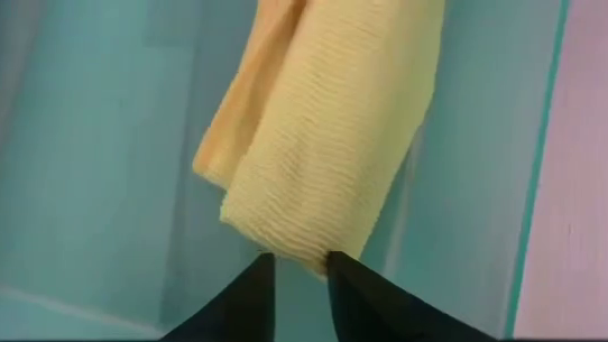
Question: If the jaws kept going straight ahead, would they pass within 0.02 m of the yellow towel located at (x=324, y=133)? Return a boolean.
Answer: False

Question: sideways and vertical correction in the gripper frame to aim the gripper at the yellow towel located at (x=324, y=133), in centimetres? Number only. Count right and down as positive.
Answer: 0.6, -3.9

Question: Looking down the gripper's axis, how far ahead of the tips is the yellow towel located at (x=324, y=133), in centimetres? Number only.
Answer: 0.6

